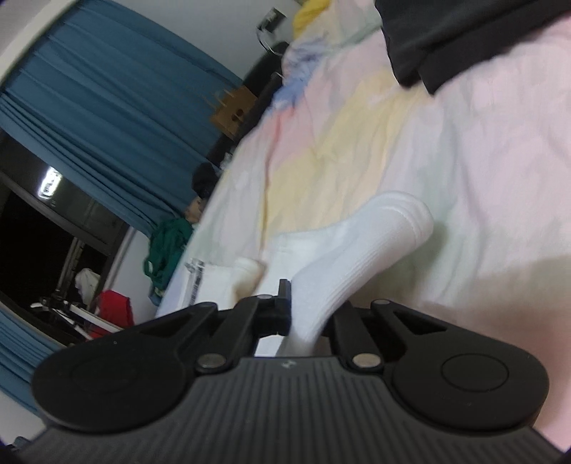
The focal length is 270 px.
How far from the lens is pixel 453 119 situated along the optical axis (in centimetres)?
23.9

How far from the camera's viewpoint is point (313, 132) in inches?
19.04

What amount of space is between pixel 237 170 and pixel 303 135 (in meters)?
0.24

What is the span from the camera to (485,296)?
14.7cm

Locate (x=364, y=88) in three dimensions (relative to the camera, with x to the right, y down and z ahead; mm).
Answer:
(125, -241, 410)

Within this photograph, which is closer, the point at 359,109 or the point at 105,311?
the point at 359,109

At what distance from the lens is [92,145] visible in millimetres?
1335

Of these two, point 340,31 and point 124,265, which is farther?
point 124,265

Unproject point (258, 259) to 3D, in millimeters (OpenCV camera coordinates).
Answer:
(-50, 48, 399)

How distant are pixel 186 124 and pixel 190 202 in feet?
1.80

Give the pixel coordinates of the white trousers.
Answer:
(360, 250)

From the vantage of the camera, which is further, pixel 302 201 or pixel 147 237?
pixel 147 237

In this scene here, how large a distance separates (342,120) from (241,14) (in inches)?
58.10

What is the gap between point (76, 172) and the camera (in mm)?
1270

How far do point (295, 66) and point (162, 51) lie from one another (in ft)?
4.48

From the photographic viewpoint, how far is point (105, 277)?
60.17 inches

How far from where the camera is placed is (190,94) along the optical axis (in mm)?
1638

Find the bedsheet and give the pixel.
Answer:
(481, 171)

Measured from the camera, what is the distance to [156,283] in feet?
4.17

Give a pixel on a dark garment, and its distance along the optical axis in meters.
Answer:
(445, 39), 0.231 meters
